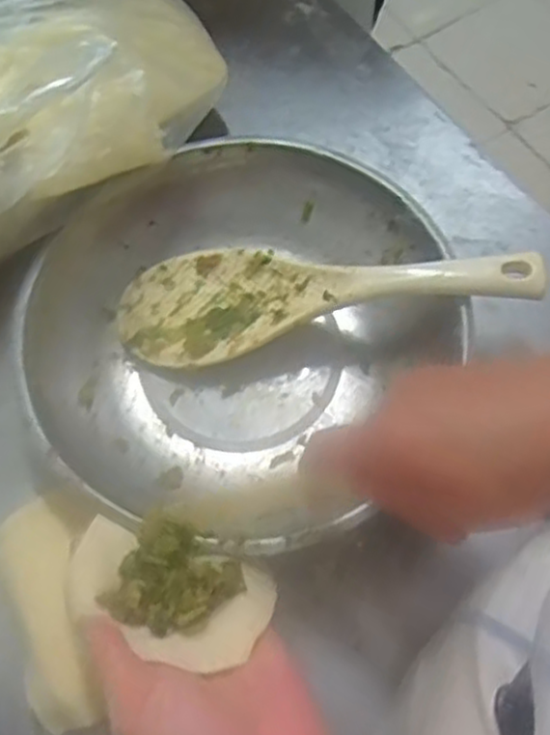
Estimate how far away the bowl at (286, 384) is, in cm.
45.0
